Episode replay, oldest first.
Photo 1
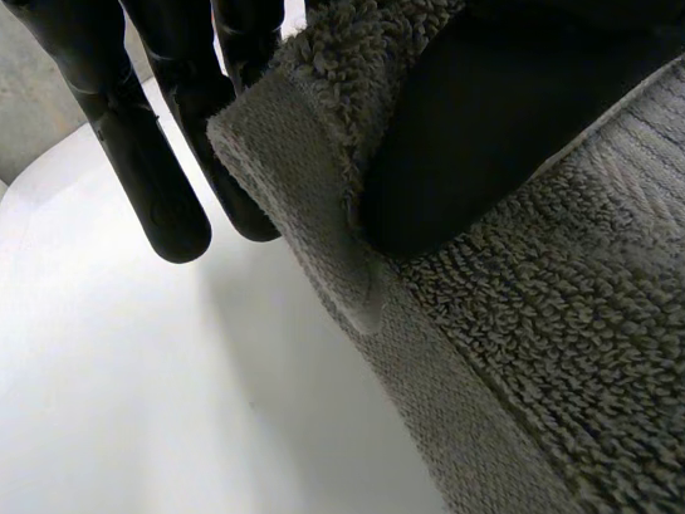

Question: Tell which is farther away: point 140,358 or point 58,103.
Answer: point 58,103

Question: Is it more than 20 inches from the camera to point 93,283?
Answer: no

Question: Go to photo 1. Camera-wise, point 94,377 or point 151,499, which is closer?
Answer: point 151,499

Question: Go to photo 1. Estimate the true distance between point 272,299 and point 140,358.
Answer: approx. 2.4 inches

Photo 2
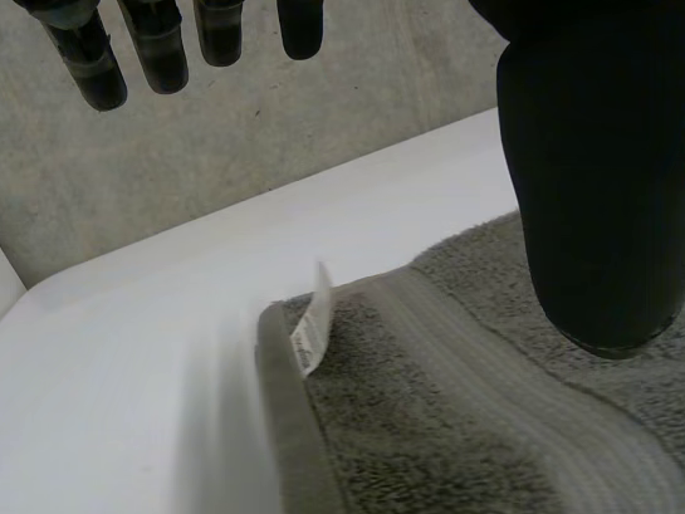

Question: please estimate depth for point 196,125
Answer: approx. 23.7 inches

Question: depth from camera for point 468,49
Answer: approx. 25.6 inches

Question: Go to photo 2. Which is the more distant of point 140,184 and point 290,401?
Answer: point 140,184

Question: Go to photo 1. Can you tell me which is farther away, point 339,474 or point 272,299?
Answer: point 272,299

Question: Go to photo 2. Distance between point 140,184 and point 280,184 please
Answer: approx. 7.0 inches

